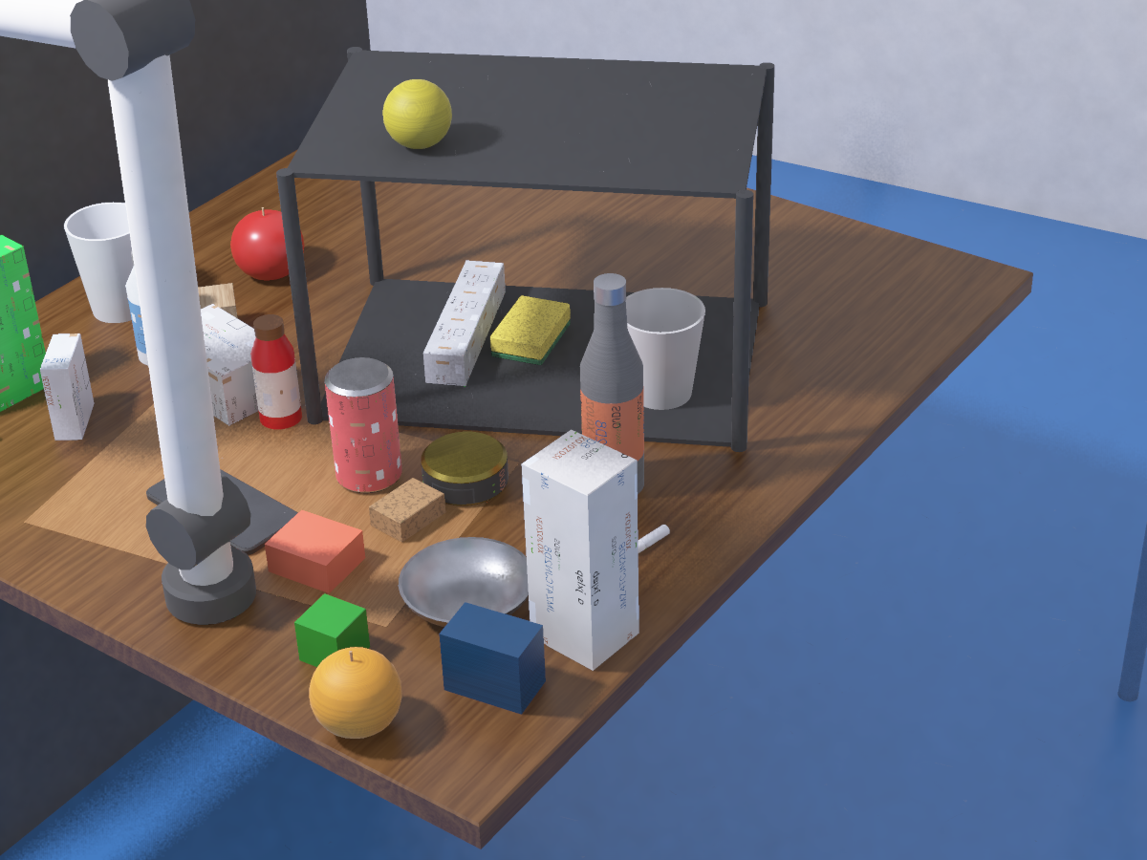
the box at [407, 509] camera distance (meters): 1.9
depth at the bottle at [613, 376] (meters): 1.9
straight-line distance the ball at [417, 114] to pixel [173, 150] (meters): 0.4
